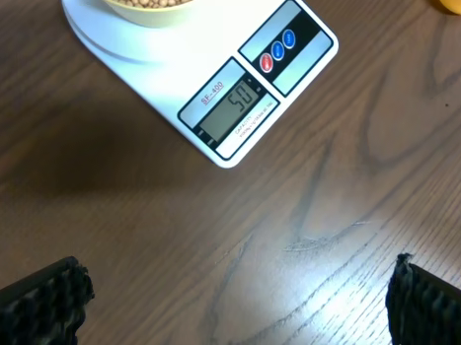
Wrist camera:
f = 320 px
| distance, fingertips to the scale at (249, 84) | 7.8 inches. |
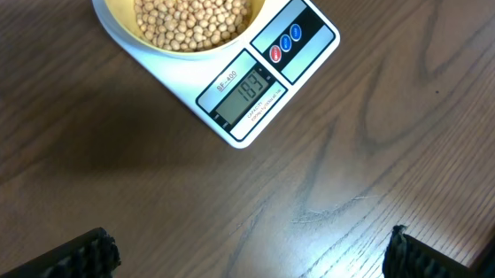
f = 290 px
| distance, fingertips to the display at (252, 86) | 7.5 inches. |
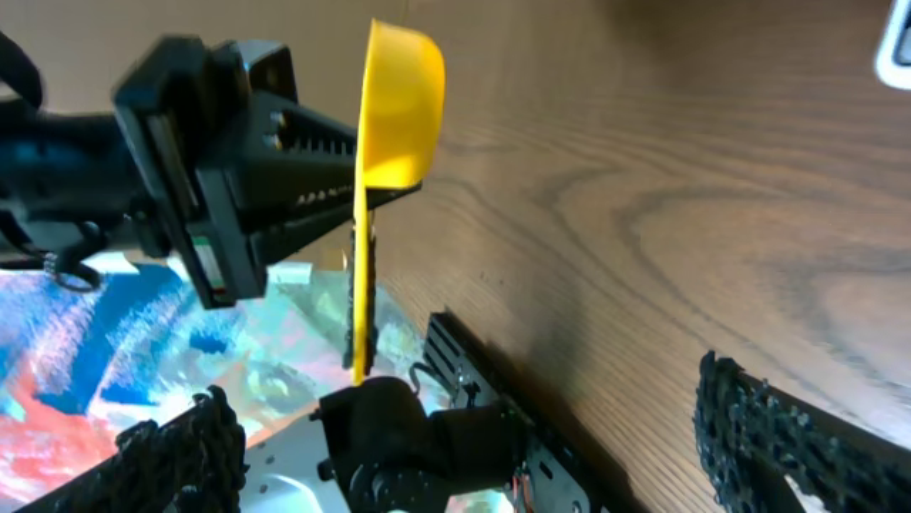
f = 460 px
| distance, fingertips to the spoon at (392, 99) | 4.5 inches. |
